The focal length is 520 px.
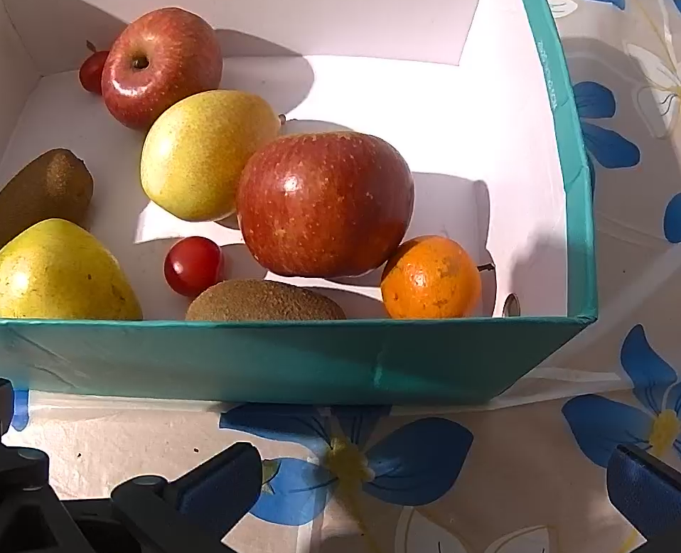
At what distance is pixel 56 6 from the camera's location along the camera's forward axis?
251 mm

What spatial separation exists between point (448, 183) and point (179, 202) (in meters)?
0.133

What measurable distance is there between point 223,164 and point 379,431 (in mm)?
129

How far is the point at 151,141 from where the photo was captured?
0.721ft

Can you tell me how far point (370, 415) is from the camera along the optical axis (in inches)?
8.66

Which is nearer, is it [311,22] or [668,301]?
[668,301]

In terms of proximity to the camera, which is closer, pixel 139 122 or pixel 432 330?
pixel 432 330

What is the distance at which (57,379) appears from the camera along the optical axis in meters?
0.191

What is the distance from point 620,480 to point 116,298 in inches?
7.42

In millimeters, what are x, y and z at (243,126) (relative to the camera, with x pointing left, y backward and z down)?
(43, -220, -64)

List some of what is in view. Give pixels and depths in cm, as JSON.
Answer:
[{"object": "teal box", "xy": [228, 358], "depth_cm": 14.9}]

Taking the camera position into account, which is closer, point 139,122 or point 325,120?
point 139,122

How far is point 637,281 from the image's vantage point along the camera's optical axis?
0.243m

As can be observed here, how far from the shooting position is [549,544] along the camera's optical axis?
19.5 centimetres

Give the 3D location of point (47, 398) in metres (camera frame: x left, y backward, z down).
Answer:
(0.142, -0.222, 0.054)

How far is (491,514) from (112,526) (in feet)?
0.565

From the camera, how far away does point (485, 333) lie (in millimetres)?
128

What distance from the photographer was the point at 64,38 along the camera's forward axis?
0.276 meters
